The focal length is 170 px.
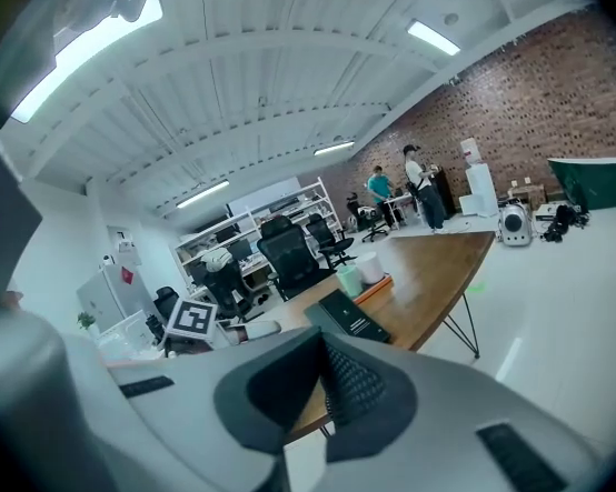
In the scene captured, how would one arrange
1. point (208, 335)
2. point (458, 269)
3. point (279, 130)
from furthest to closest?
1. point (279, 130)
2. point (458, 269)
3. point (208, 335)

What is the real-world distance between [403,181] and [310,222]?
238.3 cm

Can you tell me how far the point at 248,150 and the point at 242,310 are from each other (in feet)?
9.183

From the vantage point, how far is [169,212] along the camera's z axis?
3.267 meters

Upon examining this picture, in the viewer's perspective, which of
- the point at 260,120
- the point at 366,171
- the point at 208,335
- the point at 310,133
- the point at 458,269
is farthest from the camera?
the point at 366,171

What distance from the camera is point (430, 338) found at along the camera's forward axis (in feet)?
2.745

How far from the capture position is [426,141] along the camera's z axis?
2398 mm

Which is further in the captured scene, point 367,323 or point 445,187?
point 445,187

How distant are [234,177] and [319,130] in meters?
2.152

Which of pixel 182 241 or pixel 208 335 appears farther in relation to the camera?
pixel 182 241

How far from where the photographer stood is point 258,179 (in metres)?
3.751

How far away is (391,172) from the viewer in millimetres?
3486

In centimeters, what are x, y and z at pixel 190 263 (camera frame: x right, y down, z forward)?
(-260.9, 38.9, 333.8)

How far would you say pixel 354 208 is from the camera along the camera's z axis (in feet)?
11.462

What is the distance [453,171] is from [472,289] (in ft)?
7.958

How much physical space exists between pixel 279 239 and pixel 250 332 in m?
1.419

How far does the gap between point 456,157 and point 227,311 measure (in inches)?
161.04

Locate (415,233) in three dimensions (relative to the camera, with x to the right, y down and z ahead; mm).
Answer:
(1882, -219, 2620)

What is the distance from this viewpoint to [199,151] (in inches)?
80.15

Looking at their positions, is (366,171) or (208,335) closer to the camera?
(208,335)

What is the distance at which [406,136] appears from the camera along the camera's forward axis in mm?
2704

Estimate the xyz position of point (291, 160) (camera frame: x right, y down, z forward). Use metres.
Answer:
(-0.402, -2.053, 3.776)

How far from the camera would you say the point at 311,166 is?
13.462ft
